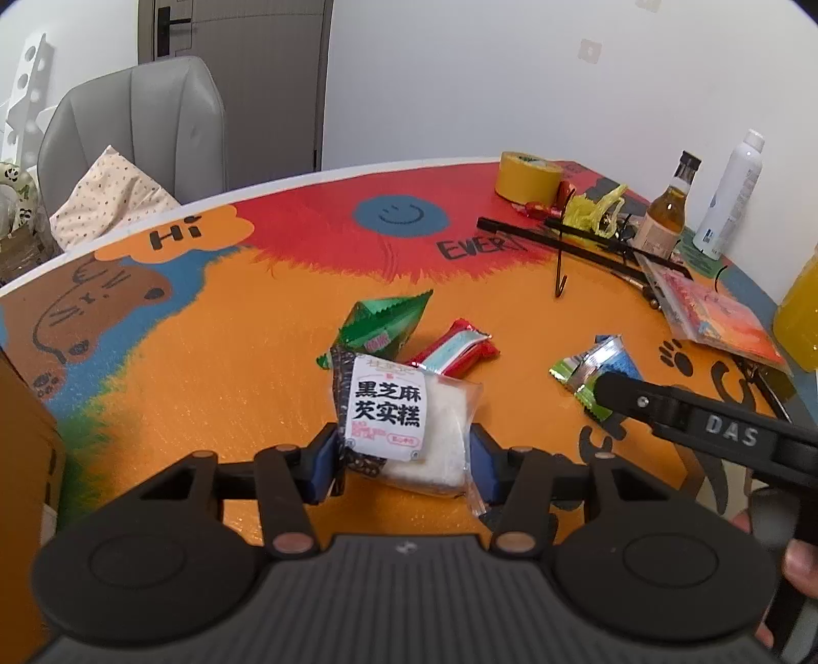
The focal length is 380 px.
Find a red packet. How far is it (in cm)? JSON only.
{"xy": [455, 350], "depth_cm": 21.1}
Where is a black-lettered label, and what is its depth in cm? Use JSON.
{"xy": [394, 409], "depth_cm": 14.0}
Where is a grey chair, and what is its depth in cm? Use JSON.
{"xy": [133, 128], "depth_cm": 60.1}
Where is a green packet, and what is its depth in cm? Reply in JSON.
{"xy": [384, 325], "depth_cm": 18.9}
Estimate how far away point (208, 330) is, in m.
0.22
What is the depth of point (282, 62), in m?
1.33
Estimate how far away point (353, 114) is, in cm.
141.1
